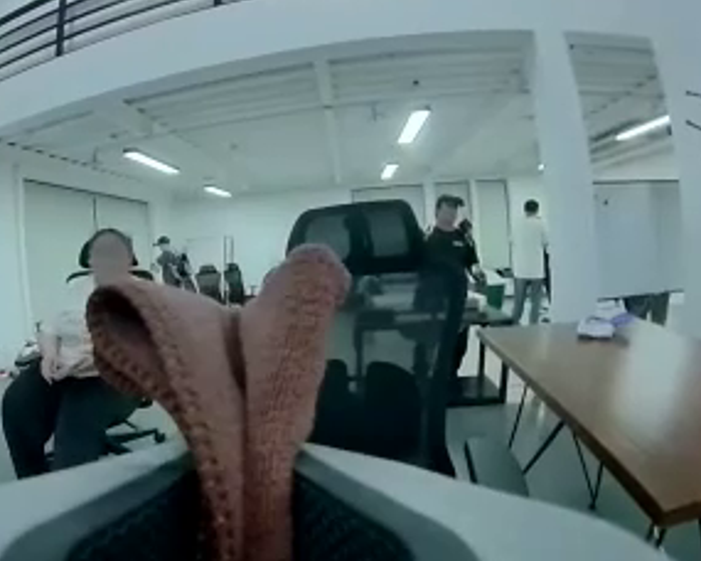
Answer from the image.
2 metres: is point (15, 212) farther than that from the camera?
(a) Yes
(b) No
(a)

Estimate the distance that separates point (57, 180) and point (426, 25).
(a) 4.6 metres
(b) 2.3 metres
(a)

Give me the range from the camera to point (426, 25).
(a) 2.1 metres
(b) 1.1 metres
(a)

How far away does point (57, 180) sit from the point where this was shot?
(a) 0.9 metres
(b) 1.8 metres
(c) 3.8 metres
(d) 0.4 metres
(c)

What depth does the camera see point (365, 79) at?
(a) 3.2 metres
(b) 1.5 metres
(a)

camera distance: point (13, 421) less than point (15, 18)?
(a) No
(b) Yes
(b)

